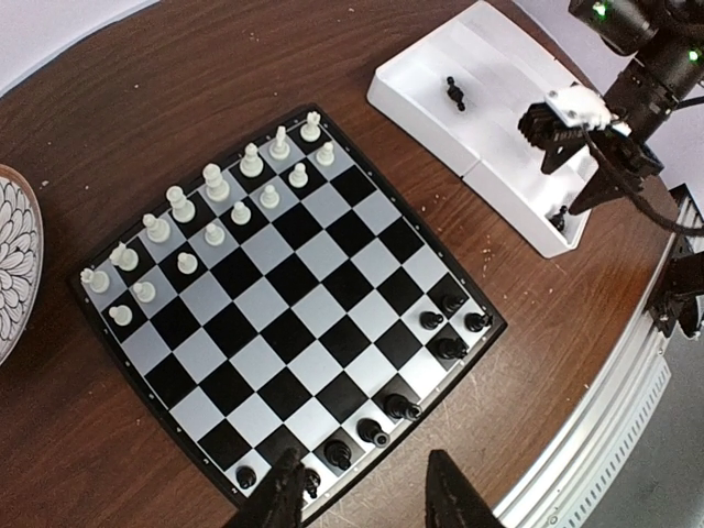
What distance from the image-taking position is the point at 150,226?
0.810ft

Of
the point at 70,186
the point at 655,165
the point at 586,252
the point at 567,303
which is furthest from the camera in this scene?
the point at 586,252

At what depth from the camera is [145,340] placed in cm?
25.1

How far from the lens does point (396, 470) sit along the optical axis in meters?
0.290

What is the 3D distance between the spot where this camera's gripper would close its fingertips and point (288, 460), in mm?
22

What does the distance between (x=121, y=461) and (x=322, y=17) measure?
0.519 meters

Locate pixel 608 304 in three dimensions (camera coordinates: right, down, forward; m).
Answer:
(0.305, 0.036, 0.389)

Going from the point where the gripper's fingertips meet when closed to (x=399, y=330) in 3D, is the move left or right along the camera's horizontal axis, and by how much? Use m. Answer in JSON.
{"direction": "right", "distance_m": 0.030}

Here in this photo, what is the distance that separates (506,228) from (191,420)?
34.7 centimetres

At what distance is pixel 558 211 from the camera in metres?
0.389

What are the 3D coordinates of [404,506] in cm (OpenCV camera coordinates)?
(3.8, 20.5, 28.4)

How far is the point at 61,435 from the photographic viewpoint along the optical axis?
0.226 metres

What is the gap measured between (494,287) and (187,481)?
33.1 cm

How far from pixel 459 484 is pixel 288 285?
23.3cm

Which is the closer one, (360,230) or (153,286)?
(153,286)

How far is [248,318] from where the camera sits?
0.901 feet

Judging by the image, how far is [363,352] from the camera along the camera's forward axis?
29.0cm

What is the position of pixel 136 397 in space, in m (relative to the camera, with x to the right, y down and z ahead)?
(-0.183, 0.100, 0.253)

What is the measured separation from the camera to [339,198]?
0.314m

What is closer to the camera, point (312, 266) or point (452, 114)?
point (312, 266)

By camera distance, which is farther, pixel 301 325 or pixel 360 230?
pixel 360 230

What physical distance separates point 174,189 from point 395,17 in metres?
0.373

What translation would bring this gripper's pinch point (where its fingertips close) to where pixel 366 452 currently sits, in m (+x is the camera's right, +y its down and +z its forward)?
(0.003, 0.089, 0.180)

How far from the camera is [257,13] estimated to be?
14.30 inches

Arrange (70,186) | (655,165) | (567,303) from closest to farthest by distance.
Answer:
1. (655,165)
2. (70,186)
3. (567,303)

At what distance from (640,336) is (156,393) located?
54.8cm

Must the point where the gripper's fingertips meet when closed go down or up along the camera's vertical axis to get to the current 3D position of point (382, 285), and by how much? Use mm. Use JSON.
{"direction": "up", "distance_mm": 44}
